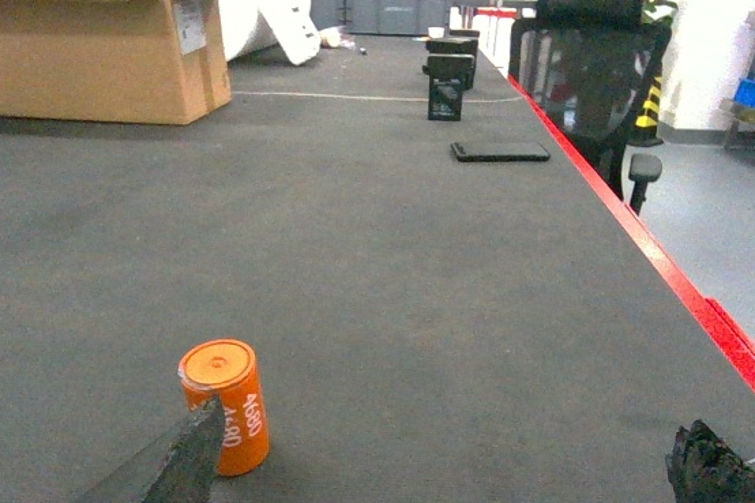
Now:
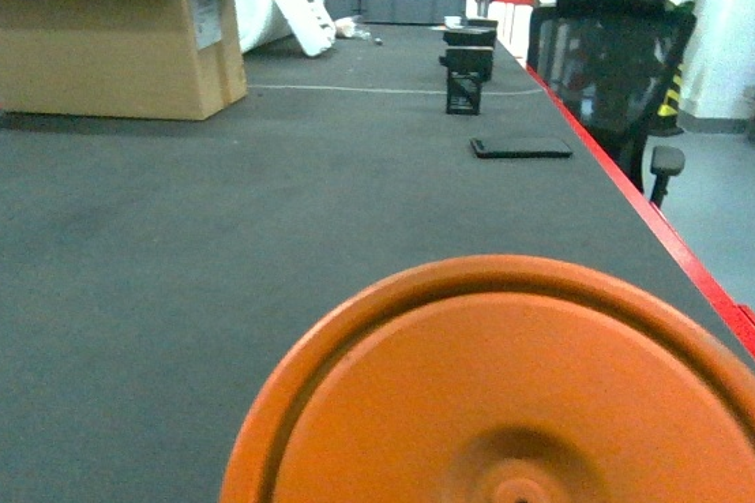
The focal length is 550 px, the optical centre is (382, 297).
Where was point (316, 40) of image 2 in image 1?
[301, 49]
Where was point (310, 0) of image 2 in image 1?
[295, 10]
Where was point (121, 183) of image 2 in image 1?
[104, 184]
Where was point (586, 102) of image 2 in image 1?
[569, 113]
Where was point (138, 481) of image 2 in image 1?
[116, 466]
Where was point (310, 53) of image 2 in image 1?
[294, 62]
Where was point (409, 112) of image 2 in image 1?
[392, 118]
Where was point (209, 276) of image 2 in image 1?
[190, 272]
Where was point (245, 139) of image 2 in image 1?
[229, 143]
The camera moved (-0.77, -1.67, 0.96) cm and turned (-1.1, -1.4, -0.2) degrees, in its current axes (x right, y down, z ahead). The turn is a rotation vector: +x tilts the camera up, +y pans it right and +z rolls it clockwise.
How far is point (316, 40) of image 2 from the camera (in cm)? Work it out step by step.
Same point in image 1: (301, 49)
Lens distortion: small
With the camera's turn undone = (301, 49) rotated by (1.1, 1.4, 0.2) degrees = (315, 37)
Disparity in y = 37 - 40 = -3 px, too small to triangulate
Estimated depth ≈ 186.5 cm
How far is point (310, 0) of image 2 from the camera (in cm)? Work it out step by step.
Same point in image 1: (295, 10)
Lens distortion: small
With the camera's turn undone = (295, 10) rotated by (1.1, 1.4, 0.2) degrees = (309, -3)
Disparity in y = -3 - 0 = -3 px, too small to triangulate
Estimated depth ≈ 188.1 cm
